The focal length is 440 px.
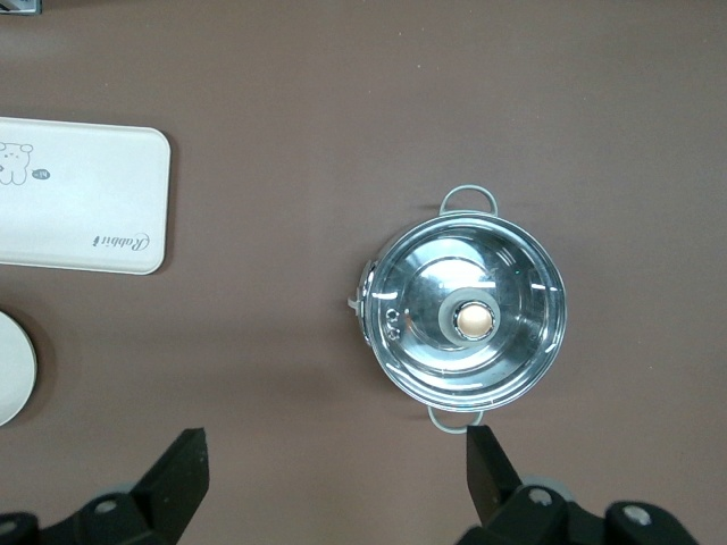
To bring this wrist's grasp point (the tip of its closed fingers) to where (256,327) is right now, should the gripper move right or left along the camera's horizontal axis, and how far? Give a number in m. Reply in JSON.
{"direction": "left", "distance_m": 0.156}

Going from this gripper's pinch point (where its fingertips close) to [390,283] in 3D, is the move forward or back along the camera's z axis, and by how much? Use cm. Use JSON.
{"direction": "forward", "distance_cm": 42.3}

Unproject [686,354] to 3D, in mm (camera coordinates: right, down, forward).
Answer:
(477, 120, 648)

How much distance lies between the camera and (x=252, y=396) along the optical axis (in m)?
0.672

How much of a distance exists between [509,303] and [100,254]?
60.5 cm

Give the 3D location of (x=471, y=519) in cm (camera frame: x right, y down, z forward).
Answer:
(16.2, 37.7, 67.1)

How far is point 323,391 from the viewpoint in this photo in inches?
26.31

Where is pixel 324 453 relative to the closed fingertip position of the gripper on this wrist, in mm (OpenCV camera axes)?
(-54, 216, 509)

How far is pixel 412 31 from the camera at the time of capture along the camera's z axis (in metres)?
0.638

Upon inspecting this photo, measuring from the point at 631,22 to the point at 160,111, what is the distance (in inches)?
27.60

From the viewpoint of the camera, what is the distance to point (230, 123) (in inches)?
25.71

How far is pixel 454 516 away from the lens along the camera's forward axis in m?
0.671

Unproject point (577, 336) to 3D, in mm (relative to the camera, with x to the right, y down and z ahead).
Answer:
(315, 93, 652)

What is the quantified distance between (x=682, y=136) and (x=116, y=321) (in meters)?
0.889

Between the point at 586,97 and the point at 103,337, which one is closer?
the point at 586,97

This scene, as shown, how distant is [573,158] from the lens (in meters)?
0.640

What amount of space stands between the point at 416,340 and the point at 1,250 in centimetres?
64.4

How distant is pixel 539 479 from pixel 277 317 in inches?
18.34

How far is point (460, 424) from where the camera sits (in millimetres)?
662

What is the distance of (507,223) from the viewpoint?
52.0 cm

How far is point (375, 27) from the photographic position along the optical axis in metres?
0.639

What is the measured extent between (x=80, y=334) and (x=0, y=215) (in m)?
0.216

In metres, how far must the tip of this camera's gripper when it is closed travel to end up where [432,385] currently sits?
0.410
